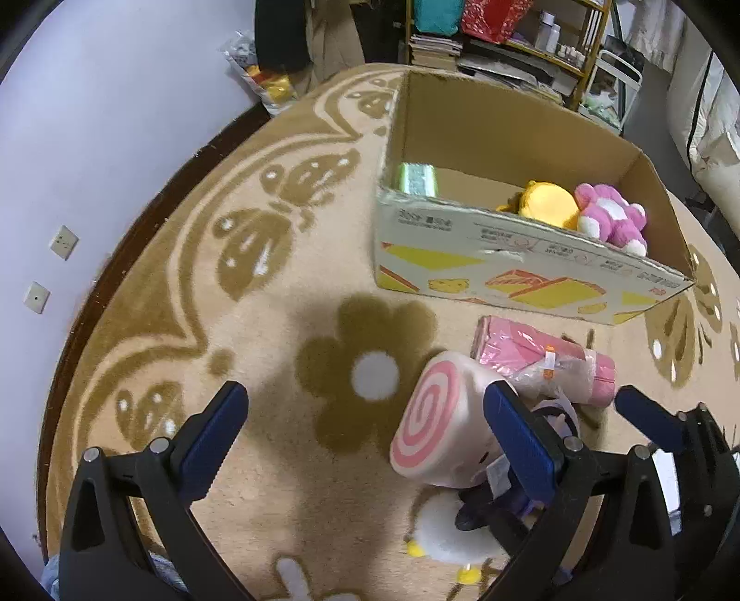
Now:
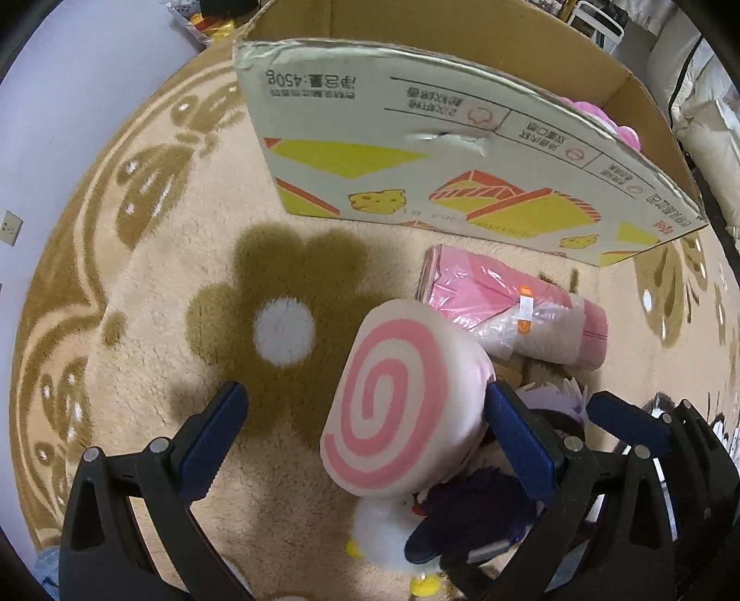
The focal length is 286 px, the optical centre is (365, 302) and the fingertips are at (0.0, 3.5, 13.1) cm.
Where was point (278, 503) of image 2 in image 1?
[356, 506]
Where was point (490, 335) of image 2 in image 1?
[524, 380]
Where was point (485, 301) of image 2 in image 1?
[520, 356]
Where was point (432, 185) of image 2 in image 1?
[487, 277]
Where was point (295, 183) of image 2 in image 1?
[393, 270]
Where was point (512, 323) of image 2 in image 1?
[539, 371]
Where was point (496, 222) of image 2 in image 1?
[529, 299]
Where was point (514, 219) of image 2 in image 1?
[542, 297]
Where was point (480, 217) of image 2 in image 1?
[518, 296]
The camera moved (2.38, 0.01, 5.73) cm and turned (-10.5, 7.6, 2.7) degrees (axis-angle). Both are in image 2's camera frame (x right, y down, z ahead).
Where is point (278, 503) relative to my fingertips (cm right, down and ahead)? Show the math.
In image 1: (356, 506)
Lens distortion: large, but it has little effect on this depth
Corrected for the turn = (356, 506) rotated by (10.5, -7.6, -2.7) degrees = (328, 438)
Disparity in y = 438 - 503 = -65 px
Pixels from centre = 438 - 302 = 136 px
Depth = (focal length * move down - pixels from centre * move ahead) / disparity = (286 * 0.01 - 136 * 5.73) / (-65) = (2.86 - 779.28) / (-65) = -776.42 / (-65) = 11.9 cm
Right of the camera ≈ -4.7 cm
Down from the camera ≈ 10.7 cm
Offset = (right, down, depth) - fingertips = (-4.7, 10.7, 11.9) - (0.0, 3.5, 13.1) = (-4.7, 7.2, -1.2) cm
Between the fingers? no
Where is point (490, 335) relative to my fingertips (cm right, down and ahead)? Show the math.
In image 1: (524, 380)
Lens distortion: too large to triangulate
Estimated depth ≈ 13.5 cm
Right of the camera ≈ 6.4 cm
Down from the camera ≈ 1.7 cm
Offset = (right, down, depth) - fingertips = (6.4, 1.7, 13.5) - (0.0, 3.5, 13.1) = (6.4, -1.8, 0.4) cm
Between the fingers? no
